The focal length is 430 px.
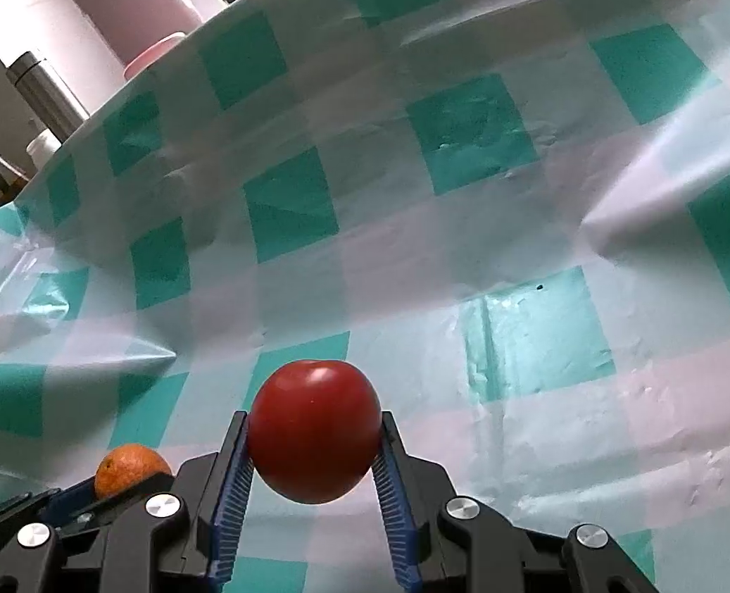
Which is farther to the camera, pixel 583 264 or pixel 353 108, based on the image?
pixel 353 108

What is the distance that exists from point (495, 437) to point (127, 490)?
14.7cm

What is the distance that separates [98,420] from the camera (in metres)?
0.244

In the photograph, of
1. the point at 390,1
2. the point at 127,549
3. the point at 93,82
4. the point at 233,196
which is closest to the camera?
the point at 127,549

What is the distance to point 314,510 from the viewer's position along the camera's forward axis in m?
0.146

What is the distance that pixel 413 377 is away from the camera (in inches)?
6.82

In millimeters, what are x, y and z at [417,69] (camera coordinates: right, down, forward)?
(32, -127, 218)

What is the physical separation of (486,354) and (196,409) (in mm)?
156

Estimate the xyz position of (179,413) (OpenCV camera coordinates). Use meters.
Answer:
(-0.105, 0.066, 0.224)

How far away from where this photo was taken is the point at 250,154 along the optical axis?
258 mm

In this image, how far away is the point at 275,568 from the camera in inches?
5.21

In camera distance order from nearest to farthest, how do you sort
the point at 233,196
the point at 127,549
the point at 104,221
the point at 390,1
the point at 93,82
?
the point at 127,549 → the point at 390,1 → the point at 233,196 → the point at 104,221 → the point at 93,82

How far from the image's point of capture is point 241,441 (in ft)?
0.335

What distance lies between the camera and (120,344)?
0.268 m

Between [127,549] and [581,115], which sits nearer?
[127,549]

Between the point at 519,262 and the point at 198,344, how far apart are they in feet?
0.642

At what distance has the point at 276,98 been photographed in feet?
0.811

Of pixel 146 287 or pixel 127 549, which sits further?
pixel 146 287

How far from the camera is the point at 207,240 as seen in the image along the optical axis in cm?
27.2

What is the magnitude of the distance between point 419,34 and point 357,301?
0.157 meters

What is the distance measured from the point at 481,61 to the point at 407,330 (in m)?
0.150

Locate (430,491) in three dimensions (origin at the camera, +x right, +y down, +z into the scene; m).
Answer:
(0.015, 0.041, 0.085)

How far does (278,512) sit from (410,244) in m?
0.139
